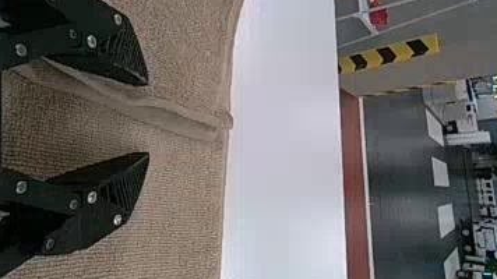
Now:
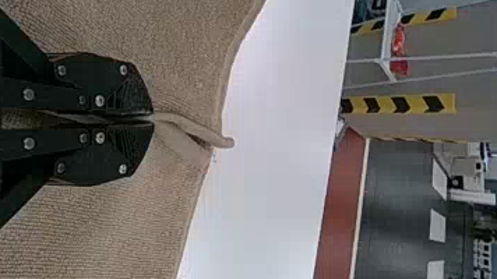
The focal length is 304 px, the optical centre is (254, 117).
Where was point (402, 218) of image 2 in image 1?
[406, 170]
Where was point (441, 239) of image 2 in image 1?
[446, 184]
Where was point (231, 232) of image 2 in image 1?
[262, 149]
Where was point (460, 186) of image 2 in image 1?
[454, 130]
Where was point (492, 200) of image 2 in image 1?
[486, 138]
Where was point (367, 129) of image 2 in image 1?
[359, 87]
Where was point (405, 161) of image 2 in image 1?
[399, 114]
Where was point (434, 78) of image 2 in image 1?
[415, 22]
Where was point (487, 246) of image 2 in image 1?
[489, 183]
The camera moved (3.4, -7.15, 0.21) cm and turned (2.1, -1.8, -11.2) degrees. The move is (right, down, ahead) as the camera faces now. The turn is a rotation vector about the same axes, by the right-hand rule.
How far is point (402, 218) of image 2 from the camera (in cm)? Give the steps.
In image 1: (406, 170)
Lens distortion: small
Without the rotation = (406, 170) rotated by (-2.1, 1.8, 11.2) degrees = (405, 213)
Shift in y = 213 - 218 = -5 px, too small to triangulate
Estimated depth ≈ 400.9 cm
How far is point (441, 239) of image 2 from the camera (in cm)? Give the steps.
In image 1: (446, 184)
Lens distortion: small
Without the rotation = (446, 184) rotated by (-2.1, 1.8, 11.2) degrees = (443, 235)
Shift in y = 235 - 239 = -4 px, too small to triangulate
Estimated depth ≈ 639.0 cm
